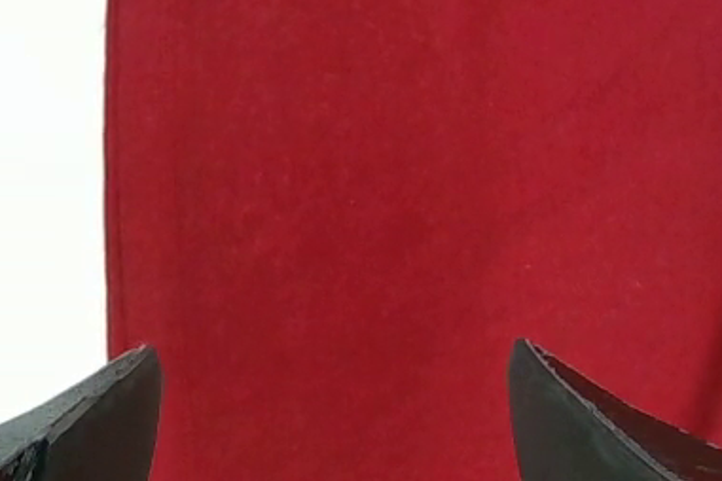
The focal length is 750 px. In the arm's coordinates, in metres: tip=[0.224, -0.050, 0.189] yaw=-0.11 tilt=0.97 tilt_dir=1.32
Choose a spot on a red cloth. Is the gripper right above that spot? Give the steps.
Red cloth: at (469, 84)
Where the gripper would land: (257, 345)
Offset right in the image ≈ 0.097 m
Offset up in the image ≈ 0.119 m
Image right, in the arm's axes = (cos(yaw), sin(yaw)) = (cos(-0.11), sin(-0.11)) = (0.994, -0.110)
Image up, in the arm's axes = (-sin(yaw), cos(yaw)) = (0.110, 0.994)
Move = offset right × image right + offset up × image up = 0.097 × (0.994, -0.110) + 0.119 × (0.110, 0.994) = (0.110, 0.108) m
New position = tip + move = (0.224, -0.050) + (0.110, 0.108) = (0.334, 0.058) m
Distance to move = √(0.110² + 0.108²) = 0.154 m
Lined up (within 0.02 m)? 0.154 ≥ 0.02, so no
